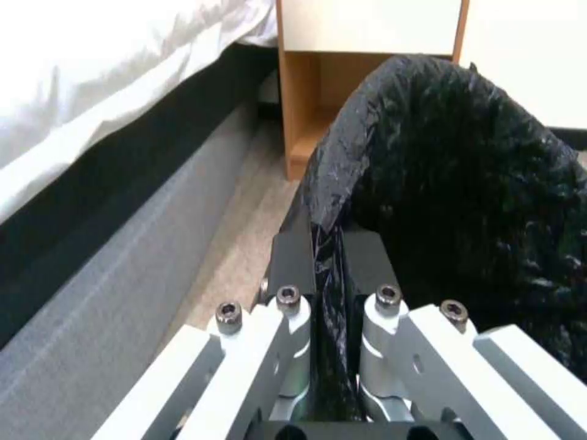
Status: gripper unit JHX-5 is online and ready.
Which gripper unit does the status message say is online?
The status message says gripper unit JHX-5 is online.

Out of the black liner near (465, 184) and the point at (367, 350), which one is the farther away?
The black liner near (465, 184) is further away.

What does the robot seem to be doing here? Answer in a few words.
Handling a black plastic bag

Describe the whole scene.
A gripper with white and grey fingers is holding the edge of a shiny black plastic bag, which hangs open on the right. On the left is a bed with white bedding and a grey base. Behind the bag is a wood and white cabinet with an open compartment, standing on a beige floor.

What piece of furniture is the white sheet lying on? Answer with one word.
Bed

